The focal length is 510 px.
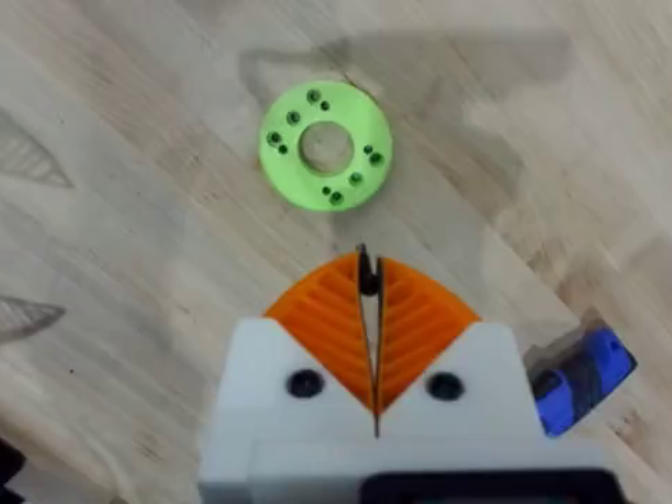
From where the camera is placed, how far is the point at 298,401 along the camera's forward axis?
13.4 centimetres

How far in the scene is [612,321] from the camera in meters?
0.41

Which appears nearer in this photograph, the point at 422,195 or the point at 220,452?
the point at 220,452

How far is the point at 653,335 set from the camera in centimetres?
41.1

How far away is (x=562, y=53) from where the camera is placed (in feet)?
1.11

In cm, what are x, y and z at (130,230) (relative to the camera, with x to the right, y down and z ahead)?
(-14.9, -1.6, 38.1)

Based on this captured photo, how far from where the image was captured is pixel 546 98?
0.35m

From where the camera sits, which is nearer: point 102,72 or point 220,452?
point 220,452

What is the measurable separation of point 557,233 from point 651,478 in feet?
0.87

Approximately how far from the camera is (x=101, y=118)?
0.35 meters

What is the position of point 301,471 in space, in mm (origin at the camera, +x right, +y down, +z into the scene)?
(-7, 45, 105)

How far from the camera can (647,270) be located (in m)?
0.39

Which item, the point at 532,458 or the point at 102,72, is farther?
the point at 102,72

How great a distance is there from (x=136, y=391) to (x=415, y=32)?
348 millimetres

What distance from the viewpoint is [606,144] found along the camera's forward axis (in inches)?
14.16

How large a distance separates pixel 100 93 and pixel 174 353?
20.1 centimetres

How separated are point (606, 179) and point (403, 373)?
30.0cm

